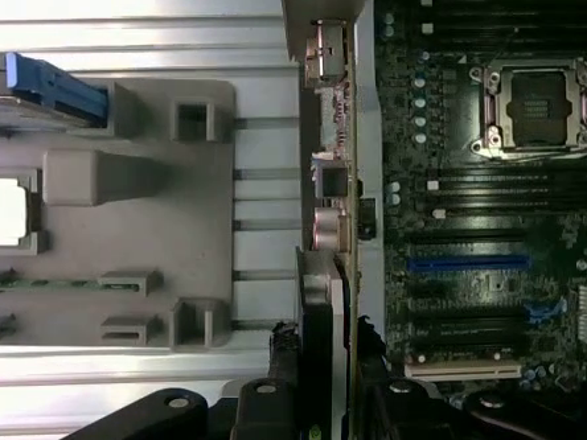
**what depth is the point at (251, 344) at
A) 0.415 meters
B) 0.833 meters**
A) 0.415 meters

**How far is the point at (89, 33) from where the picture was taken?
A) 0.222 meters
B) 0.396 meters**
B) 0.396 meters

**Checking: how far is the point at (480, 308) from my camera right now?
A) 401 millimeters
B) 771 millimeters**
A) 401 millimeters

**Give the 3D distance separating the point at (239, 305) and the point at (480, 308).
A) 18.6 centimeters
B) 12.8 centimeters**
A) 18.6 centimeters

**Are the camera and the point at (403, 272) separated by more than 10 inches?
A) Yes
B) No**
A) Yes

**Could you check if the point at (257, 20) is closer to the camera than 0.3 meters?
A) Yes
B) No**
B) No

